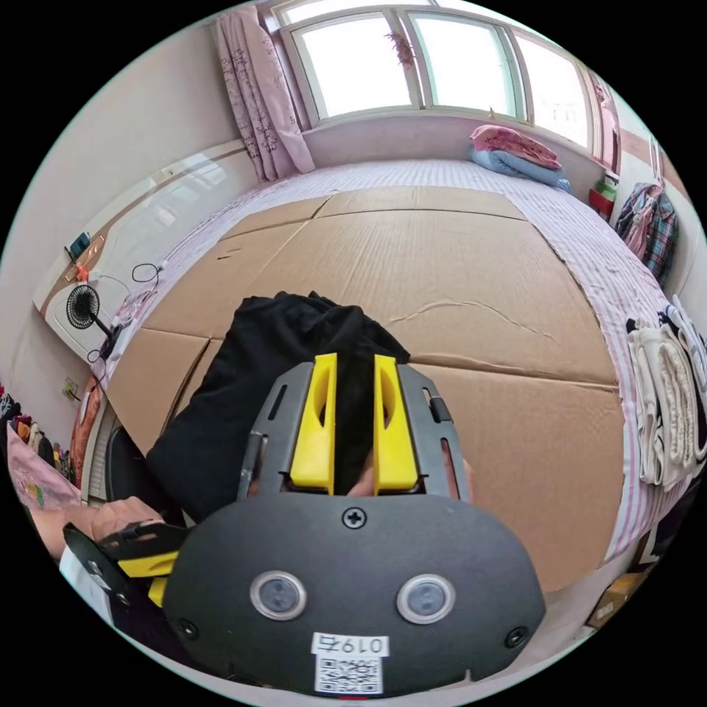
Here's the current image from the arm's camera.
distance camera the point at (487, 447)
Use meters. A rough figure will do. Answer: 0.22 m.
Tell me how far into the scene the cardboard sheets seen at (472, 294) sits, measured from the camera. Use meters. A rough figure will do. Answer 'absent' if you can't see it. Answer: 0.36 m.
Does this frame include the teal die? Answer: No.
Need depth of the point at (320, 276) from the camera. Use meters. A rough figure will do. Answer: 0.48 m.
